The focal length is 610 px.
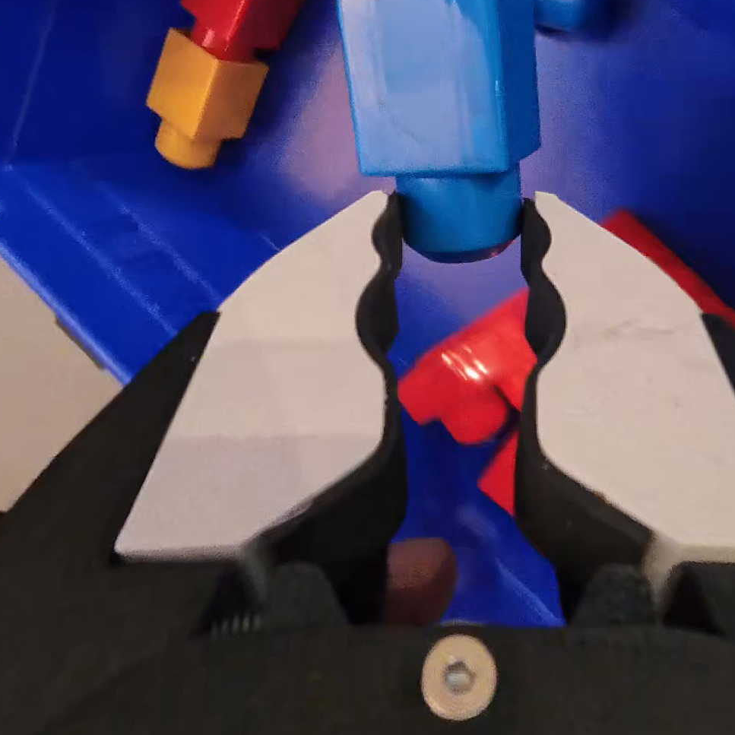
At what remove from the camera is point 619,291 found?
0.299 ft

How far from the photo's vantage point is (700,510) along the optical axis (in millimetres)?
65

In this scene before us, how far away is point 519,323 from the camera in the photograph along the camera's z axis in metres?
0.218

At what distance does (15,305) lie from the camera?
439mm

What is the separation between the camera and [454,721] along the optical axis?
0.053m

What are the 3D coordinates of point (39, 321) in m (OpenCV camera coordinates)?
(-0.203, -0.038, 0.432)

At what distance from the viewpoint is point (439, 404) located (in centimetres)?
24.8

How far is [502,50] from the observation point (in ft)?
0.325

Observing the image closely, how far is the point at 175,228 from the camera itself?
28.5cm

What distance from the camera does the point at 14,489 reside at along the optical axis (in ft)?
2.250
